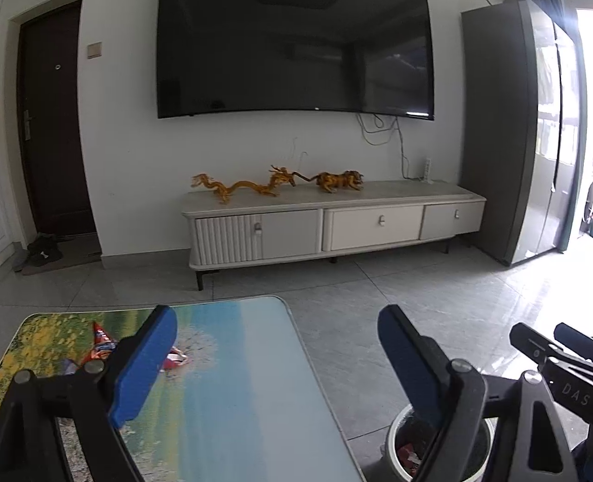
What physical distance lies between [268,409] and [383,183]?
1537mm

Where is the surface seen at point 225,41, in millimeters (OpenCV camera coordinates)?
(-320, -933, 1064)

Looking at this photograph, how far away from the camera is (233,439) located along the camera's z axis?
0.276m

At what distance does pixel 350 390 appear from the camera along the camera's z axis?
0.832 m

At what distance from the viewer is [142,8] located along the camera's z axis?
92.3 cm

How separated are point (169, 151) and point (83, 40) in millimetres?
869

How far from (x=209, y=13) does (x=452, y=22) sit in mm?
1641

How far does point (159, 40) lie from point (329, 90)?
89.2cm

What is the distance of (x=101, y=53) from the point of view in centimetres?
96.5

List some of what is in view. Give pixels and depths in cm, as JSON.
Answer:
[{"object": "counter", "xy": [235, 402], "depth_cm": 32.8}]

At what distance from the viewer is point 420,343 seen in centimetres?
8.6

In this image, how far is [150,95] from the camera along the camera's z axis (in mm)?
1136

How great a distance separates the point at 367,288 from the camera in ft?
4.511

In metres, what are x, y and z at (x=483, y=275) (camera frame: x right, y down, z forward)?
(1.127, 0.220, 1.437)

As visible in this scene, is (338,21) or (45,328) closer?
(45,328)

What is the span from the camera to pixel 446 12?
129.0 centimetres

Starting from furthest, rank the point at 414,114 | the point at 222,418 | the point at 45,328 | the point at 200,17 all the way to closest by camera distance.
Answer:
1. the point at 414,114
2. the point at 200,17
3. the point at 45,328
4. the point at 222,418

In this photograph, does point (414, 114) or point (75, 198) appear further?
point (75, 198)
